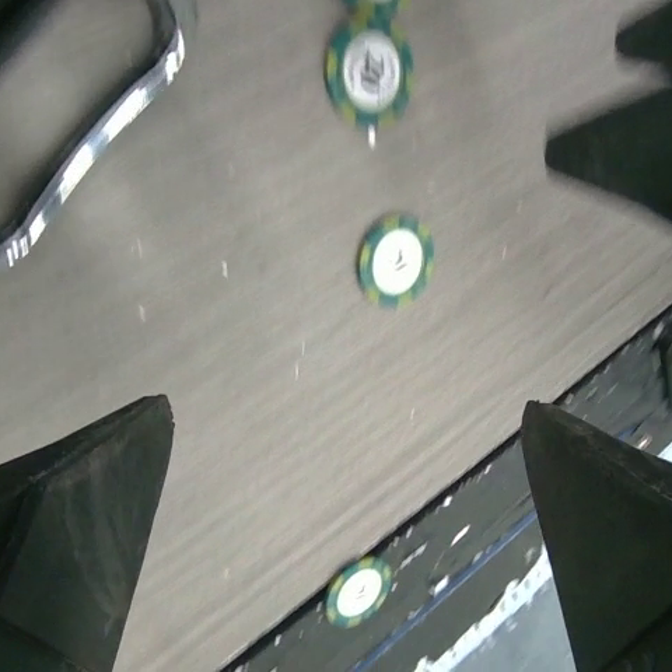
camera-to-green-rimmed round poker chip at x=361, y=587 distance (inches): 12.6
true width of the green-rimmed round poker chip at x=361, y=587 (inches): 1.6
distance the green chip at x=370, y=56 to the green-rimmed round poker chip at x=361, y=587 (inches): 10.1
